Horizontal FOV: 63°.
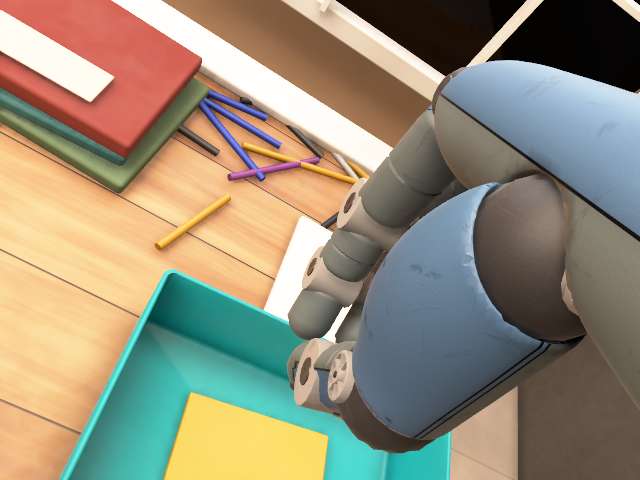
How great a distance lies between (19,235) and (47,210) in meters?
0.046

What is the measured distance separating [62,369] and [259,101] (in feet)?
1.730

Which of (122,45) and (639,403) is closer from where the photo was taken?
(639,403)

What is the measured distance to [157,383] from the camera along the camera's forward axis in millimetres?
576

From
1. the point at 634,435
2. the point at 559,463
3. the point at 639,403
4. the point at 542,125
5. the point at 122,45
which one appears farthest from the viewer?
the point at 559,463

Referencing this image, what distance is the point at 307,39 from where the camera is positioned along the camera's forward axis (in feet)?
4.196

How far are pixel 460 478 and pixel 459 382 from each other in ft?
5.426

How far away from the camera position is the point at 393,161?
0.214 metres

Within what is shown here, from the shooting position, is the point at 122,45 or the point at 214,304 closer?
the point at 214,304

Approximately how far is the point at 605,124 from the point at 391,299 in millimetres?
62

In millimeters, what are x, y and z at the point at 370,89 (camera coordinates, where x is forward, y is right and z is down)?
(1337, 130, -389)

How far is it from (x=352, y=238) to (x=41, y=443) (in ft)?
1.427

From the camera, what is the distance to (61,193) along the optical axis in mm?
644

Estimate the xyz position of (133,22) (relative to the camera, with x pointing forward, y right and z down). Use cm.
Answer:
(75.6, -27.3, -31.8)

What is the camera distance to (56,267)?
0.595m

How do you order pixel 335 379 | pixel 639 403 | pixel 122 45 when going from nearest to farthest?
1. pixel 639 403
2. pixel 335 379
3. pixel 122 45

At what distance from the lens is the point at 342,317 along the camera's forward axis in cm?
73.7

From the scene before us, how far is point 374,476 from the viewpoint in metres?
0.644

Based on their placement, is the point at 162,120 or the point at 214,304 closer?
the point at 214,304

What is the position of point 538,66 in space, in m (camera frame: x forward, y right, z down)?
(0.151, 0.064, -0.051)

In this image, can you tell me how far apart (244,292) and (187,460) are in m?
0.226

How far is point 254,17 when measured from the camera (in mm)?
1271

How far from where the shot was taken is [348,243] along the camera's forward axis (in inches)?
9.61
